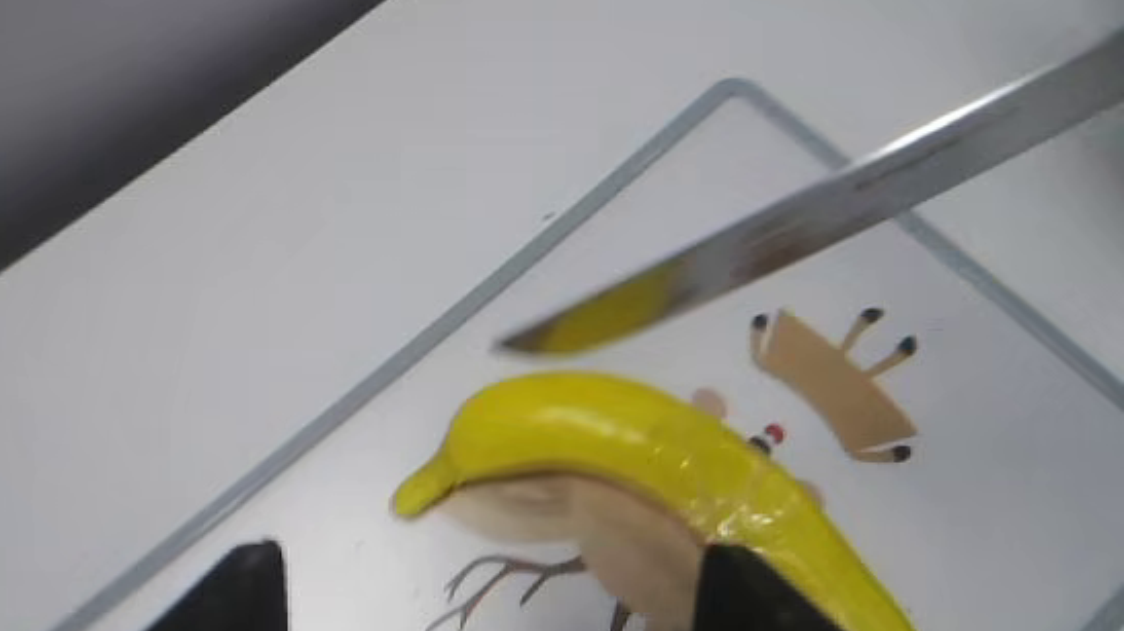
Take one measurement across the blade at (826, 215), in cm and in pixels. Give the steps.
Real size ≈ 2.2 cm
Edges: (812, 186), (839, 241)
Apparent size = sqrt((839 - 812)^2 + (241 - 186)^2) = 61 px
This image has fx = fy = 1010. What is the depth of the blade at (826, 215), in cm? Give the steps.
Depth = focal length * real size / apparent size = 1010 * 2.2 / 61 = 36.4 cm
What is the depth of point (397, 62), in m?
0.39
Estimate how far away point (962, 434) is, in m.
0.33
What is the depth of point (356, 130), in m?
0.39
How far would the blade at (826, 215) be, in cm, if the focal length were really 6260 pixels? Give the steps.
Depth = focal length * real size / apparent size = 6260 * 2.2 / 61 = 225.8 cm
